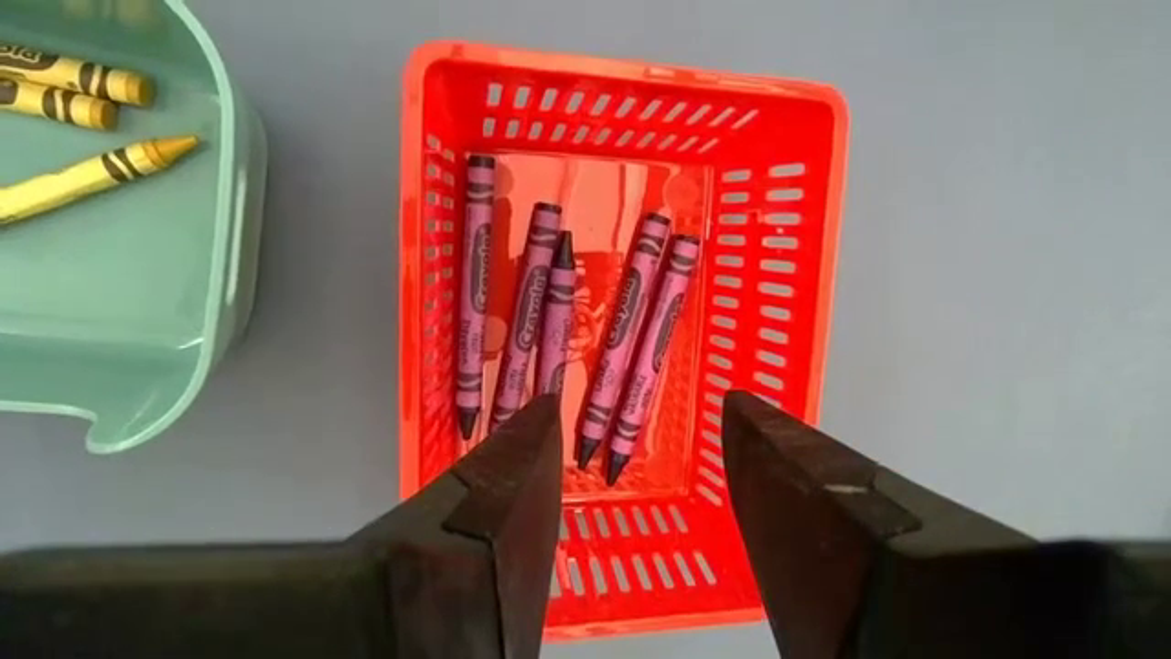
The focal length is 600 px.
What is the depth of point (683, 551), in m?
0.197
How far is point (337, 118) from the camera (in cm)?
18.1
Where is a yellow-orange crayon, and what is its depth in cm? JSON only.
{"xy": [50, 191], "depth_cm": 16.1}
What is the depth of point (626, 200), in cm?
20.3
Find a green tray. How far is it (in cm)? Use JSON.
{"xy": [128, 268], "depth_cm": 17.4}
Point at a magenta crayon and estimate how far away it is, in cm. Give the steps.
Position in the image: (652, 235)
Edges: (580, 468), (658, 214)
Size in the image = √((658 - 580)² + (468 - 214)²) = 266 px
Actual size ≈ 9.1 cm
Distance = focal length × actual size / size in the image = 600 × 9.1 / 266 = 20.5 cm
